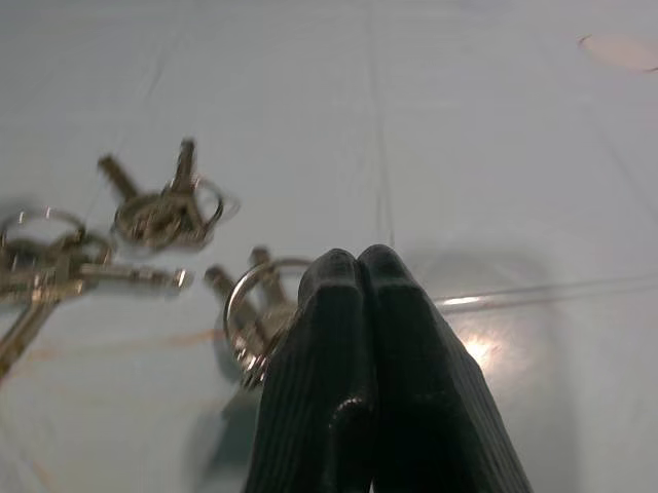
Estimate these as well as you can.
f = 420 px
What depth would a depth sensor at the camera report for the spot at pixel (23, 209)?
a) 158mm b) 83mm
a) 158mm
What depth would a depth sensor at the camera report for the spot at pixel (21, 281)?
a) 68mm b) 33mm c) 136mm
c) 136mm
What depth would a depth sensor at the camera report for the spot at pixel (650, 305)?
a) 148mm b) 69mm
a) 148mm
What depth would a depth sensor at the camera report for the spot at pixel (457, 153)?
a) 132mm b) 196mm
b) 196mm
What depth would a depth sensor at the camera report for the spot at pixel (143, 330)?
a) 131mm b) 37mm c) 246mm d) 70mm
a) 131mm
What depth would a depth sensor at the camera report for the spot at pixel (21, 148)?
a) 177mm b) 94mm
a) 177mm
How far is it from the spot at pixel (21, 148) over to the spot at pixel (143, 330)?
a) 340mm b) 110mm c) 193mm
b) 110mm
